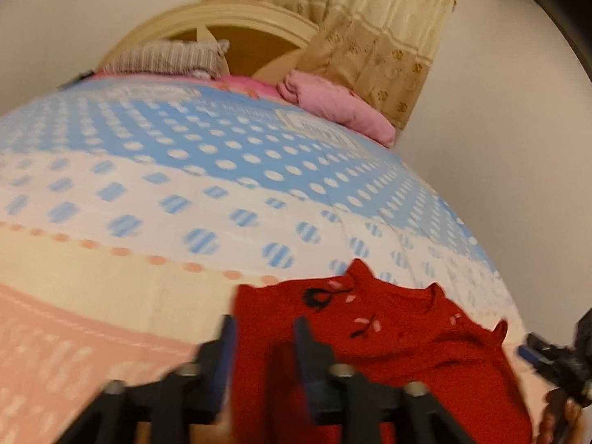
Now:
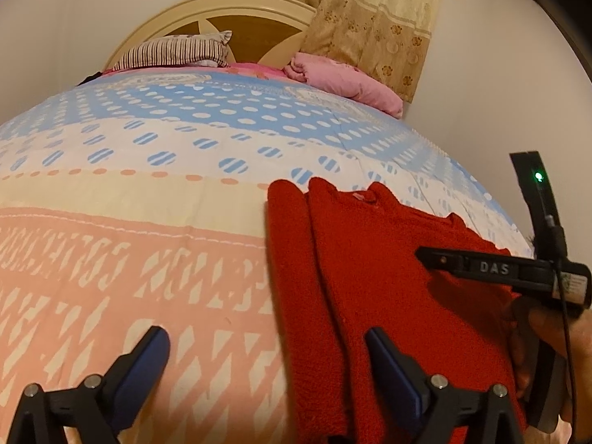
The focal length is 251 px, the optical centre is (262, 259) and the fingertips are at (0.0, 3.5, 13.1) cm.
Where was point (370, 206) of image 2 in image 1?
[346, 297]
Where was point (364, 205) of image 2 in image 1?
[338, 297]
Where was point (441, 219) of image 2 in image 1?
[421, 295]
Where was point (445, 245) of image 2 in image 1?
[420, 328]
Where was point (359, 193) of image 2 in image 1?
[336, 279]
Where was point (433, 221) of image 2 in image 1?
[411, 300]
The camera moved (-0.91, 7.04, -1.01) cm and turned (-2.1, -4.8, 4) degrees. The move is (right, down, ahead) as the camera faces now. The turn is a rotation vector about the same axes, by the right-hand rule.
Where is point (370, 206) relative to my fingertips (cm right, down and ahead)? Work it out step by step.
Same point in image 1: (346, 297)
Lens distortion: too large to triangulate
Depth by eye ~ 21.1 cm
Right of the camera ~ 9.9 cm
Down from the camera ~ -4.8 cm
From the fingertips = (right, down, depth) - fingertips = (9.9, -4.8, 21.1) - (0.0, 3.5, 13.1) = (9.9, -8.3, 8.0) cm
Would the fingertips close on that exact spot? no
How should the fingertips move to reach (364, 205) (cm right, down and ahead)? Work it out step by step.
Same point in image 1: (338, 297)
Lens distortion: too large to triangulate
Depth by eye ~ 20.8 cm
Right of the camera ~ 9.1 cm
Down from the camera ~ -4.9 cm
From the fingertips = (right, down, depth) - fingertips = (9.1, -4.9, 20.8) - (0.0, 3.5, 13.1) = (9.1, -8.4, 7.7) cm
Would the fingertips close on that exact spot? no
